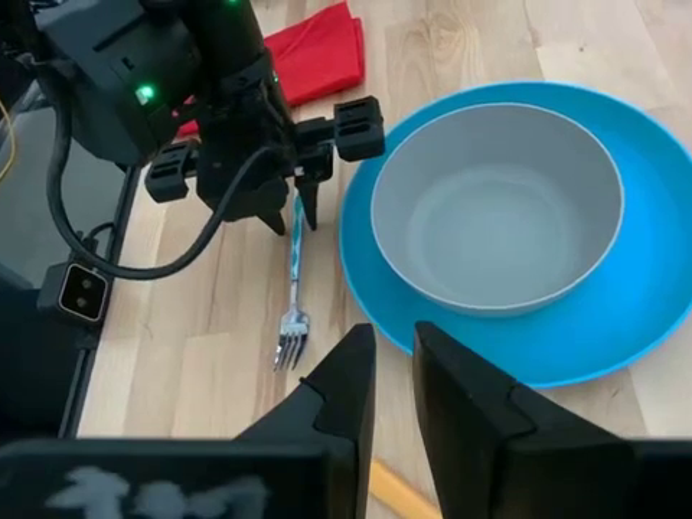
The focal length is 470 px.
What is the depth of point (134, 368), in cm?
39.0
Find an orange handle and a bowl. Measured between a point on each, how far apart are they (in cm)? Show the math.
Orange handle: at (391, 489), depth ≈ 29.5 cm
Bowl: at (496, 203), depth ≈ 36.2 cm
Difference in the image plane ≈ 20.9 cm
Depth difference = 36.2 - 29.5 = 6.7 cm
Total distance = sqrt(difference in the image plane^2 + depth difference^2) = sqrt(20.9^2 + 6.7^2) = 21.9 cm
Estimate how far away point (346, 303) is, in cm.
36.7
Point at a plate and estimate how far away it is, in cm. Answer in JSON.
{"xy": [561, 345], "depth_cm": 29.9}
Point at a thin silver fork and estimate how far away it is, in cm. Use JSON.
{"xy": [294, 323], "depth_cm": 36.9}
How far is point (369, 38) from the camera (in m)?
0.505
